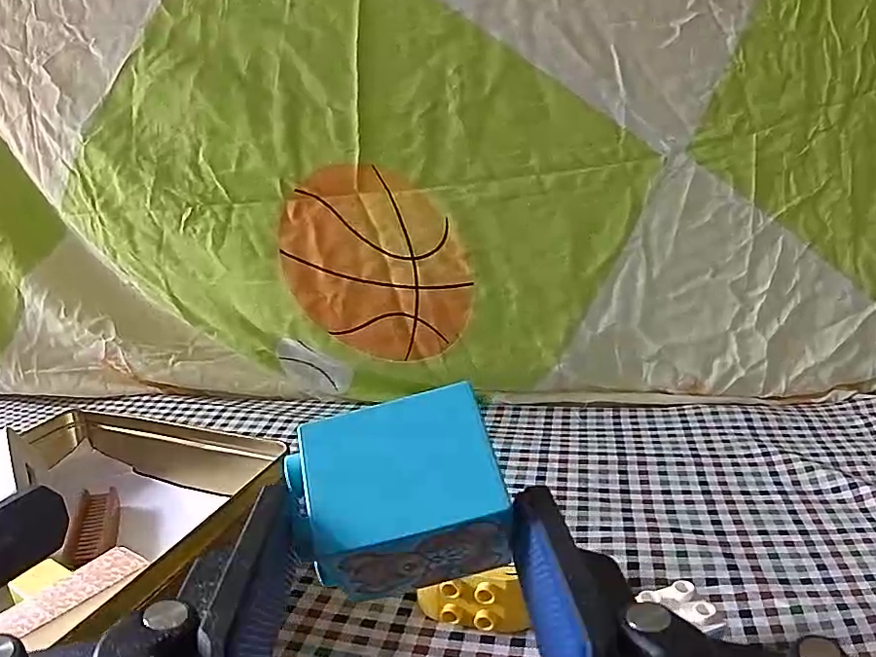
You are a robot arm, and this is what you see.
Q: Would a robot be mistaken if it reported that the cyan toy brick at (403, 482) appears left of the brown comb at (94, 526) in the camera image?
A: yes
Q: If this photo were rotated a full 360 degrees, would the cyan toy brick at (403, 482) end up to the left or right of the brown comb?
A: right
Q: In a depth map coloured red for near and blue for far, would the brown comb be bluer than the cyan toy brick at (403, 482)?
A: yes
